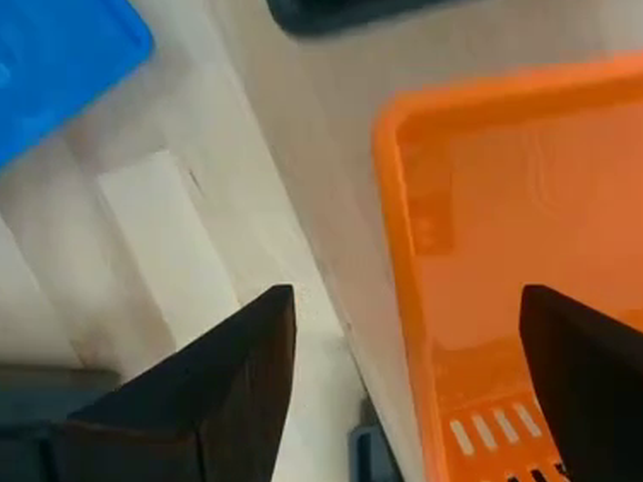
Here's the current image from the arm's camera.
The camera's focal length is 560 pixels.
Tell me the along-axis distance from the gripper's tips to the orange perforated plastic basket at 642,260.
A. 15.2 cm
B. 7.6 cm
B.
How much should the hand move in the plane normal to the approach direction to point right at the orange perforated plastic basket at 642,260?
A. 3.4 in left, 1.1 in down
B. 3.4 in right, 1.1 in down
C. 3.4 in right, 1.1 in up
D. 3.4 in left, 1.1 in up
B.
